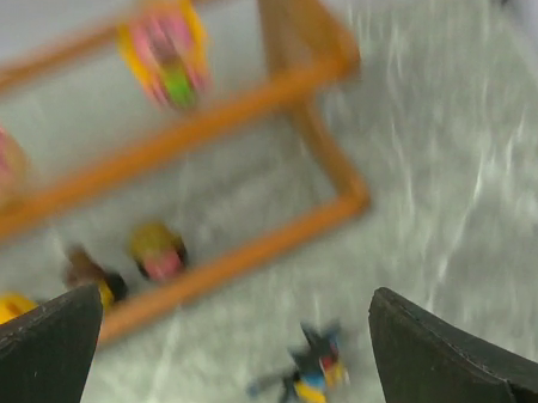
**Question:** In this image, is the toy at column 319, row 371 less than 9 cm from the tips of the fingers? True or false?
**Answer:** false

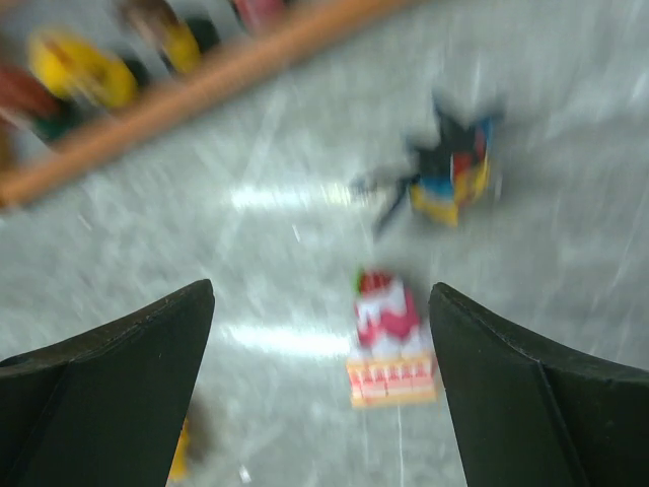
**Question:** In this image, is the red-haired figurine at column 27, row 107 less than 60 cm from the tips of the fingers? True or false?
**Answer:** true

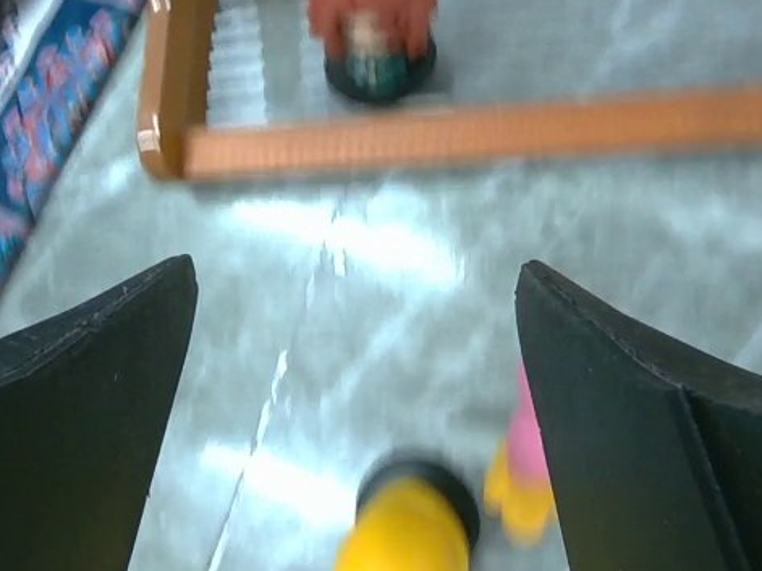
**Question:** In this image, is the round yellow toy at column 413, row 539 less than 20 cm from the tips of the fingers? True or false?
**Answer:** true

